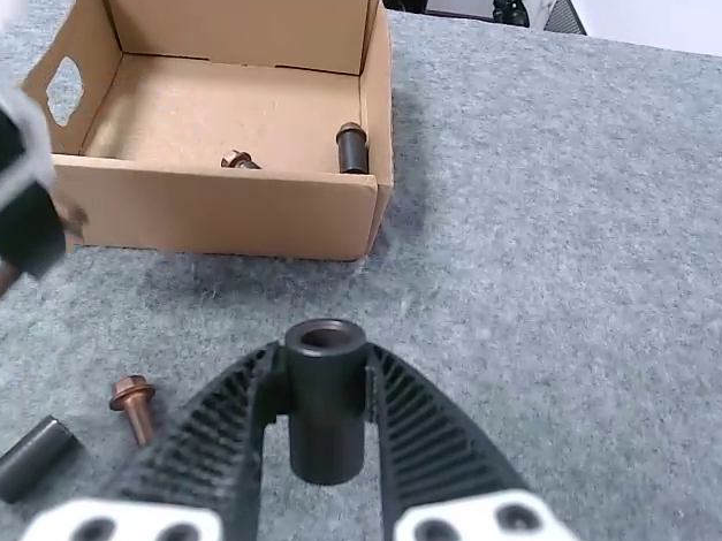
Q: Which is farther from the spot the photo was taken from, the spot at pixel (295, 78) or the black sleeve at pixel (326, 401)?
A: The spot at pixel (295, 78)
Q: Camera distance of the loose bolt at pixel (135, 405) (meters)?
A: ~0.231 m
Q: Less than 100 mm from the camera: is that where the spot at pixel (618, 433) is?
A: Nope
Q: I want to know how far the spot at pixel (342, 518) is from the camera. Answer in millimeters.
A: ~224 mm
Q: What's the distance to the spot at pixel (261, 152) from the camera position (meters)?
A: ~0.324 m
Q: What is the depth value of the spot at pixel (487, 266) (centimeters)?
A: ~29.6 cm
